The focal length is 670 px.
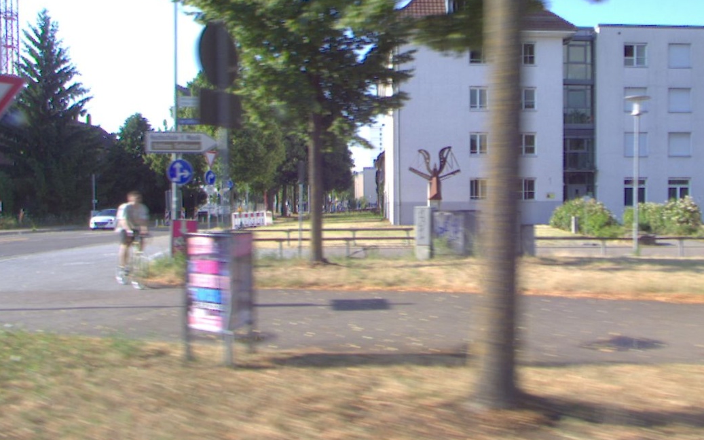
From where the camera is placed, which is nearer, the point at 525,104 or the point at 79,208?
the point at 525,104

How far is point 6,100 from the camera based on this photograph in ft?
22.5

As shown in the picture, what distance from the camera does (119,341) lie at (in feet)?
22.9

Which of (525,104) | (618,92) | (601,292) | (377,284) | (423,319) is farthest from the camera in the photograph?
(618,92)

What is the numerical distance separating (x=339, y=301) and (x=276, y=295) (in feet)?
4.59

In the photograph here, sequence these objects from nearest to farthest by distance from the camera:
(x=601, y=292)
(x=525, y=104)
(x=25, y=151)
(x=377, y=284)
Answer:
(x=525, y=104)
(x=601, y=292)
(x=377, y=284)
(x=25, y=151)

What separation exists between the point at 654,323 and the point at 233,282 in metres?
4.94

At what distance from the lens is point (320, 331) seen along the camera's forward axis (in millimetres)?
8052

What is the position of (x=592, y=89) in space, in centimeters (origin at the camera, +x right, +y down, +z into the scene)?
(1532, -801, 4093)

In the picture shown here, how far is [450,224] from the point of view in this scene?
56.6 ft

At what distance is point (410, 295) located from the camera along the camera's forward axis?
417 inches

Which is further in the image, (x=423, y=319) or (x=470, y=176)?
(x=470, y=176)

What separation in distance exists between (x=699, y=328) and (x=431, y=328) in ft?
10.2

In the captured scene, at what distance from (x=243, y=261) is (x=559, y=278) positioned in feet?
20.1

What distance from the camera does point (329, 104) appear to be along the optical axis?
15.4m

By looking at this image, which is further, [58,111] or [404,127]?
[58,111]

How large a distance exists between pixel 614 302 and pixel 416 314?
115 inches

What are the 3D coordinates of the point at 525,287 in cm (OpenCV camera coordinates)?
(119, 44, 445)

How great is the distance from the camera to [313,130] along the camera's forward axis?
1589 centimetres

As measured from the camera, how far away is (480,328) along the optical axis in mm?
7797

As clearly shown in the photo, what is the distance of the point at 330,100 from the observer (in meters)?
15.3

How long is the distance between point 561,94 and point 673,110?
726 cm

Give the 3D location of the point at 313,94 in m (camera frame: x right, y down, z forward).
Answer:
(-0.85, -2.85, 15.85)
